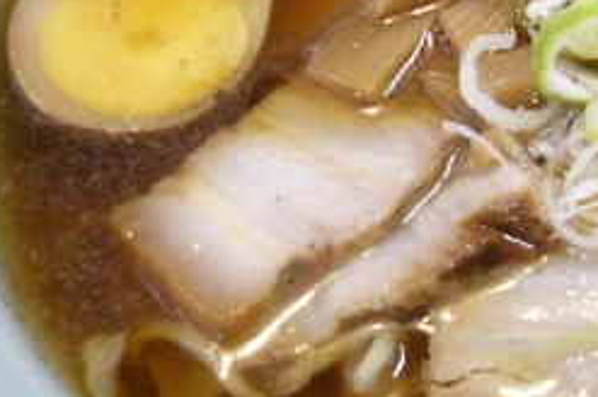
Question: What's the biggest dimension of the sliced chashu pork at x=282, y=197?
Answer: 5.0 cm.

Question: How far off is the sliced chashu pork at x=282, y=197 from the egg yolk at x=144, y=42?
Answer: 4.0 cm.

